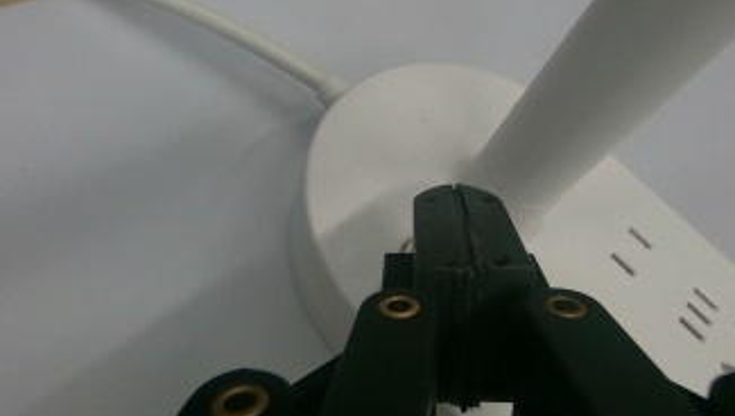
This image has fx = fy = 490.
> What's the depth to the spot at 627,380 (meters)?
0.055 m.
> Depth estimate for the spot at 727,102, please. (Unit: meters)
0.242 m.
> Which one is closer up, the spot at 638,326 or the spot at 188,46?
The spot at 638,326.
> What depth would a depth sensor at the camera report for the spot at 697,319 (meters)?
0.127 m.
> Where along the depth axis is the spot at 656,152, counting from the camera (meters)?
0.207 m.
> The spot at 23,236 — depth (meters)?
0.127 m.
